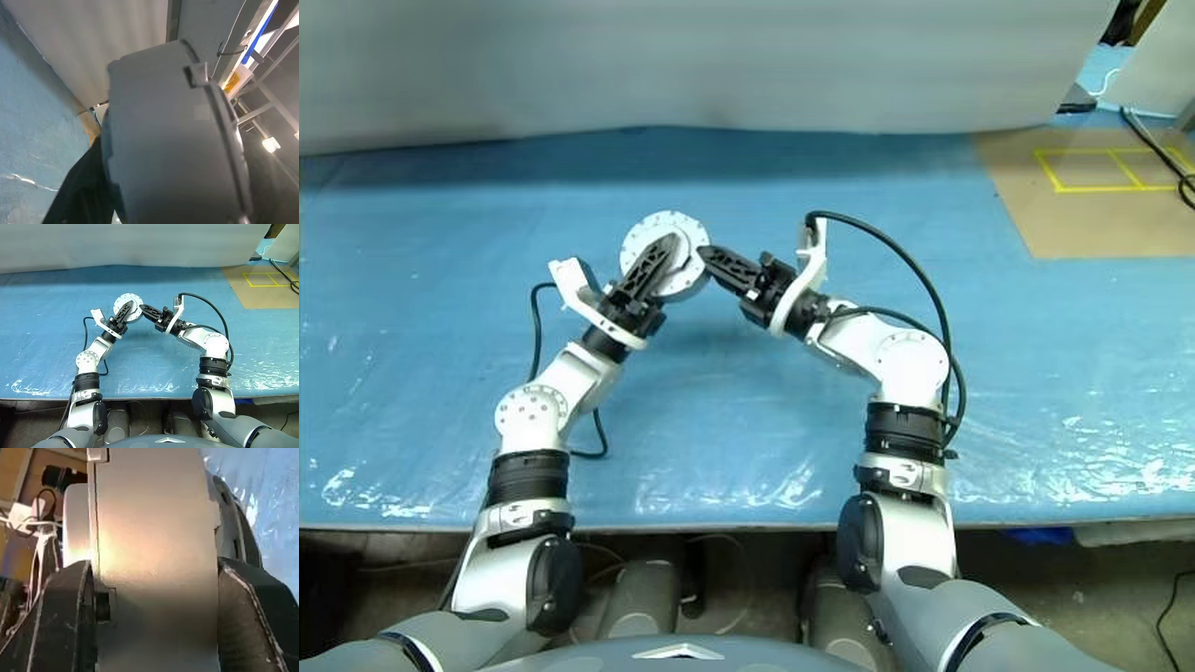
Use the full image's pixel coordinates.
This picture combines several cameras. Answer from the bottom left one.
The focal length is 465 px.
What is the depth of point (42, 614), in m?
0.074
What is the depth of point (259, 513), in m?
0.439
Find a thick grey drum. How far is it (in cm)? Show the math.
Pixel: (152, 590)
Endpoints: (96, 583), (217, 576)
Apparent span = sqrt((217 - 96)^2 + (583 - 576)^2) = 121 px
Physical span ≈ 2.4 cm
Depth = focal length * physical span / apparent span = 465 * 2.4 / 121 = 9.2 cm
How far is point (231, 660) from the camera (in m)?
0.083
